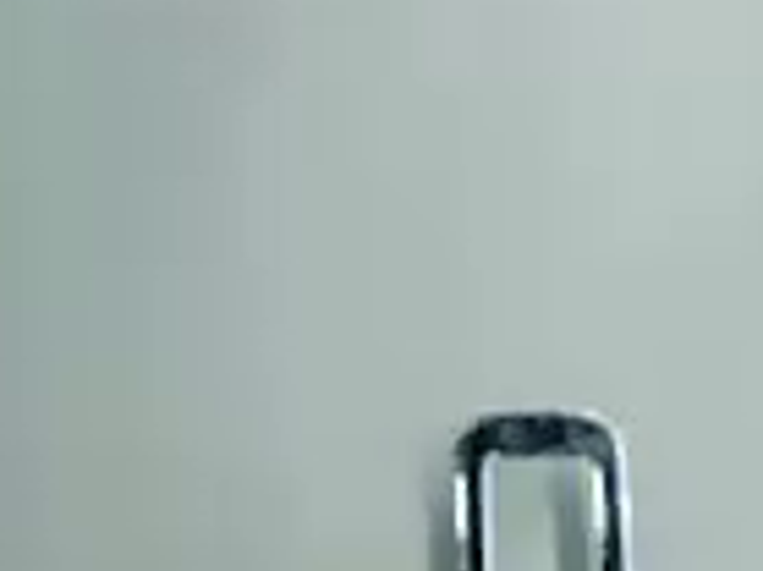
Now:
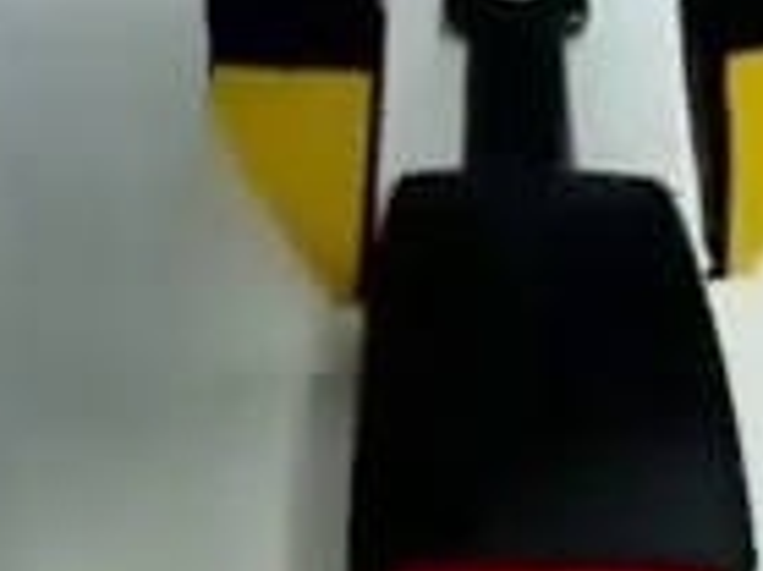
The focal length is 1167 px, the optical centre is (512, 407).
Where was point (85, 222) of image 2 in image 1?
out of view
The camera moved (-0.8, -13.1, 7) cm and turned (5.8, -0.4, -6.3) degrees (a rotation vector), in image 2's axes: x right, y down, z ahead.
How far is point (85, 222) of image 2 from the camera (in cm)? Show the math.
In image 1: out of view, so can't triangulate
Estimated depth ≈ 19.4 cm
